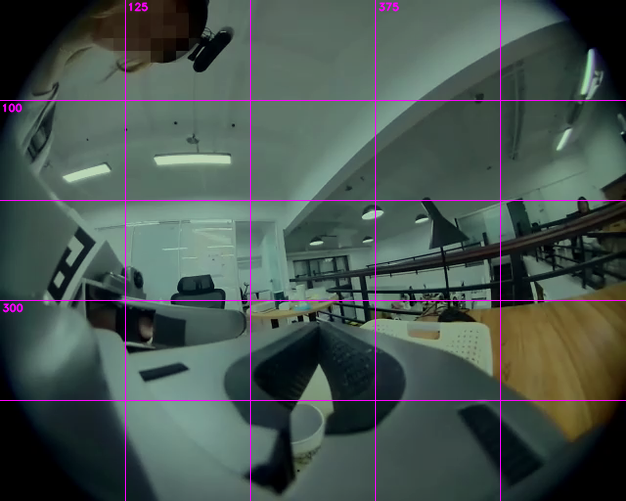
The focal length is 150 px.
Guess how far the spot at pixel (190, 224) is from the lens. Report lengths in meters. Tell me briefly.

2.3 m.

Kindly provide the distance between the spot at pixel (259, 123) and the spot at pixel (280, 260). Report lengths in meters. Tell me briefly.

The distance is about 2.6 m.

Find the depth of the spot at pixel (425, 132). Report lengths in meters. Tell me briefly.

Maybe 2.1 m.

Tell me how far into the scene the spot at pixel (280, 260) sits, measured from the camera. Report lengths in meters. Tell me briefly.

The depth is 3.1 m.

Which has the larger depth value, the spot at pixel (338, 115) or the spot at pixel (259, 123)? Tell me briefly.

The farther one is the spot at pixel (259, 123).

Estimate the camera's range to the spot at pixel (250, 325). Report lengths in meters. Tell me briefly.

That's 2.9 m.

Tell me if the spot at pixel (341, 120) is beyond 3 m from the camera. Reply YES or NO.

NO

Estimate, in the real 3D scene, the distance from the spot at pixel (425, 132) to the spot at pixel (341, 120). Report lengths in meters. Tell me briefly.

2.1 m or so.

